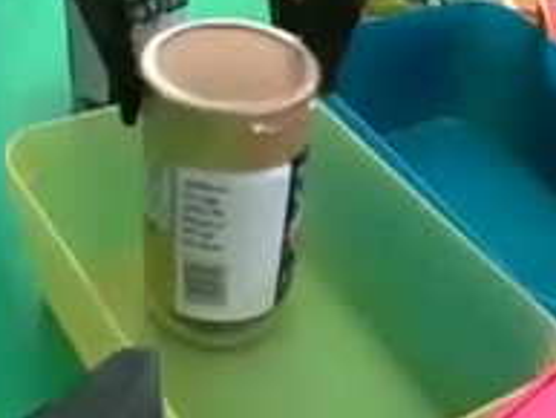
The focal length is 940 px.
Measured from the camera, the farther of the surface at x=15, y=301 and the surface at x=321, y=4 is the surface at x=15, y=301.
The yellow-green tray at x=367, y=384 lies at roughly fourteen inches from the camera.
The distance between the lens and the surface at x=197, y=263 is thirteen inches.
